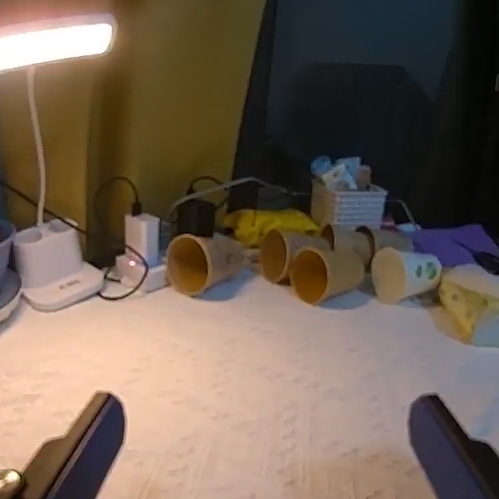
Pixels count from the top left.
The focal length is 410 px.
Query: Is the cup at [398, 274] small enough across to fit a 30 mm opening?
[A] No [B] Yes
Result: A
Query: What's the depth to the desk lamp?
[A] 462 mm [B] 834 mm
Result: A
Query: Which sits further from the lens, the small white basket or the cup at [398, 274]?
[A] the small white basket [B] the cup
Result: A
